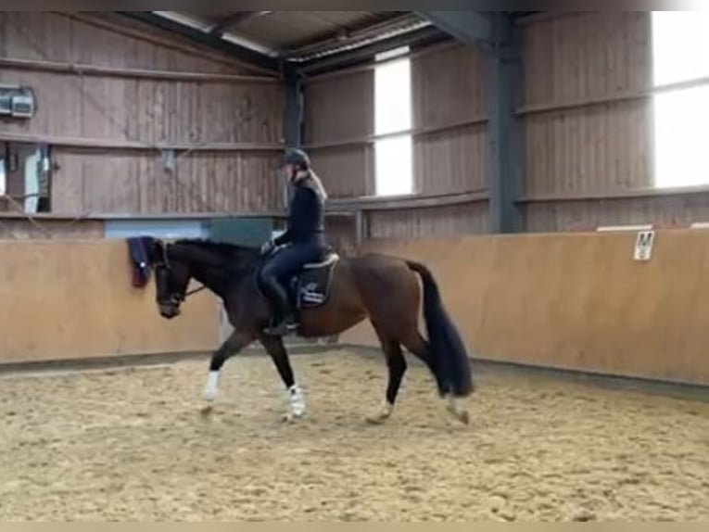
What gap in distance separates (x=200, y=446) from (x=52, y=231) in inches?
301

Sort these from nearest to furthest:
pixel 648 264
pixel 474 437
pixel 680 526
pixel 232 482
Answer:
pixel 680 526
pixel 232 482
pixel 474 437
pixel 648 264

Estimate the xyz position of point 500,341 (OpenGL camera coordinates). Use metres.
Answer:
(1.33, -0.68, -7.93)

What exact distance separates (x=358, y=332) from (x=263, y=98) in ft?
15.1

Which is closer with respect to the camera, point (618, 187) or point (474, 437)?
point (474, 437)

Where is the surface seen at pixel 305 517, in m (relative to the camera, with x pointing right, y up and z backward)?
(-0.18, -0.92, -3.19)

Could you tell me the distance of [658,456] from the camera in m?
4.21

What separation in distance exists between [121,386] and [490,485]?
4.39 meters

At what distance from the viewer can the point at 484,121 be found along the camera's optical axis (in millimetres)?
10141

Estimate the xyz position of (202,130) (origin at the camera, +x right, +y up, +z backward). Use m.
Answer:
(-2.16, 1.93, -12.41)

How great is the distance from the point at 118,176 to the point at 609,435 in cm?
875

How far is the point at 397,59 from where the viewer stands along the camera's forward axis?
1143 cm

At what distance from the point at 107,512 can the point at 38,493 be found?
19.5 inches

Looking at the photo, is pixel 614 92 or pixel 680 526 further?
pixel 614 92

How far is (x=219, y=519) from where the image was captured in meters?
3.14

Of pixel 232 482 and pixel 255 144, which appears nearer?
pixel 232 482

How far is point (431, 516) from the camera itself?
10.3 feet

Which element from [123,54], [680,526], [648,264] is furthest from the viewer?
[123,54]

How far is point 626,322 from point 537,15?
14.1ft

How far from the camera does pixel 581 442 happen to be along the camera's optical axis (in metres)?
4.56

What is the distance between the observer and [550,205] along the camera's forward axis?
9.51 m

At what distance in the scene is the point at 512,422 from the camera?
5.24 metres

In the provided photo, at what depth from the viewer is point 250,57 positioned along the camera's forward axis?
1273 cm
